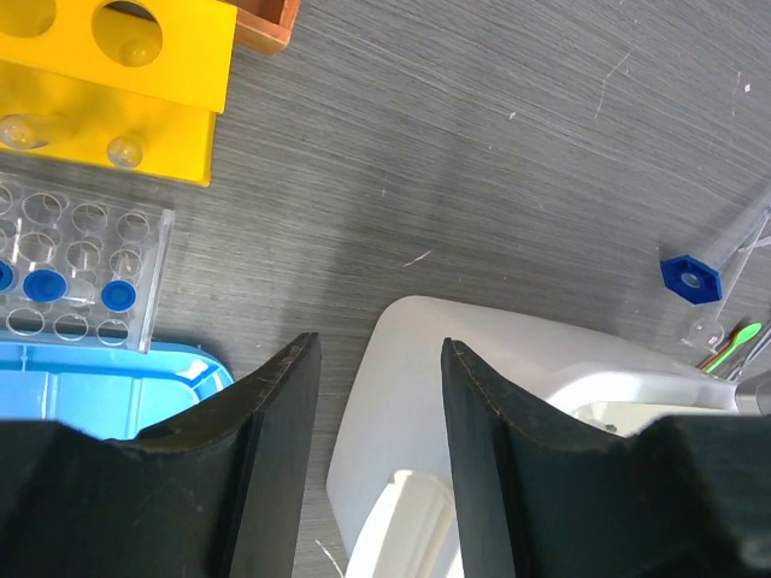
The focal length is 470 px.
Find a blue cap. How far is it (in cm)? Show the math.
Position in the image: (118, 294)
Edge pixels: (118, 281), (118, 311)
Size in pixels = 311 - 281 = 30 px
Actual size ≈ 1.3 cm
Depth = focal length × actual size / size in pixels = 470 × 1.3 / 30 = 20.4 cm
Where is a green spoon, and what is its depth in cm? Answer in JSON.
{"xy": [745, 334], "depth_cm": 53.7}
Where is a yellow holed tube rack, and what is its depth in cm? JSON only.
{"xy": [113, 84], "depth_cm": 16.5}
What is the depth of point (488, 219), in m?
0.36
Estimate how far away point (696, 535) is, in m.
0.03
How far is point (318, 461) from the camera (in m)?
0.36
